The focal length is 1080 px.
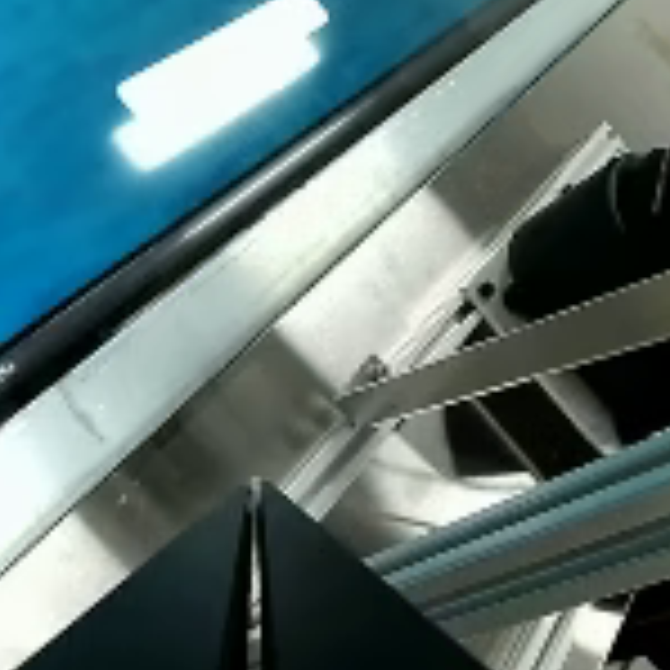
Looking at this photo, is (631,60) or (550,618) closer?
(550,618)

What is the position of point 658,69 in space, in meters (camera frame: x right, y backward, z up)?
(0.251, -0.868, 0.207)

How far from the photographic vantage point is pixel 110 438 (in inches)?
16.50

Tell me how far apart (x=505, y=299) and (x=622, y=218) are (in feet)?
0.239

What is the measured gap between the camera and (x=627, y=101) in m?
0.811

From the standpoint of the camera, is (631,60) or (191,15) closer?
(191,15)

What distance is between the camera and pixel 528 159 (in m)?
0.693

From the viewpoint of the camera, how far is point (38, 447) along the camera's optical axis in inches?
15.57

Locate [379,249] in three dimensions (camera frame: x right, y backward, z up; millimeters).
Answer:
(23, -562, 44)

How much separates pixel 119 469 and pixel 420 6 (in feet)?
1.353

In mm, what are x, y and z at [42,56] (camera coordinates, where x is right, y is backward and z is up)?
(-131, -477, 125)

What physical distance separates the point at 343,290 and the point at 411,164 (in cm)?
12.2

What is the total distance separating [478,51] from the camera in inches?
28.27

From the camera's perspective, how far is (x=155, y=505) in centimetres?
41.4

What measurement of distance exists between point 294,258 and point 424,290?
78 mm

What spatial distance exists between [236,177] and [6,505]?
21.4cm

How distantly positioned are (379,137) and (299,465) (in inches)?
9.12

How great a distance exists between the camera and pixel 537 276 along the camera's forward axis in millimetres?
575

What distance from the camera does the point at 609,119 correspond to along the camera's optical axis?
78.2 cm

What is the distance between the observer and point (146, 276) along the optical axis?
1.528 ft
